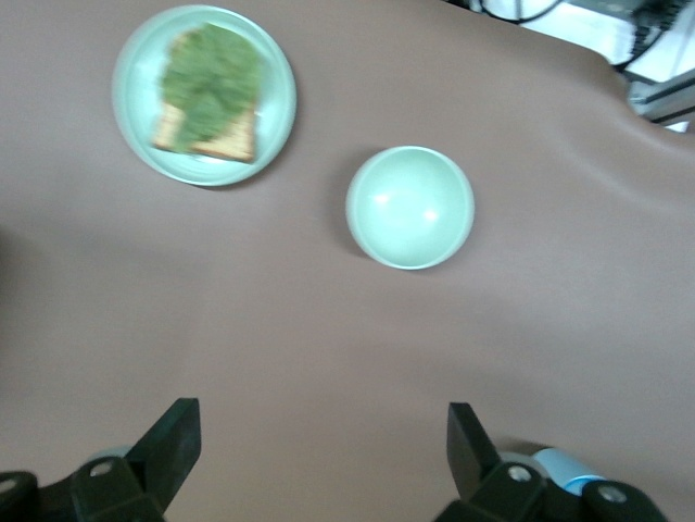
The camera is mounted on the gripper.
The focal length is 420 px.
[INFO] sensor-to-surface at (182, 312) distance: 20.5 inches
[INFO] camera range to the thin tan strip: no thin tan strip in view
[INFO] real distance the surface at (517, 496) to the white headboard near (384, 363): no white headboard in view
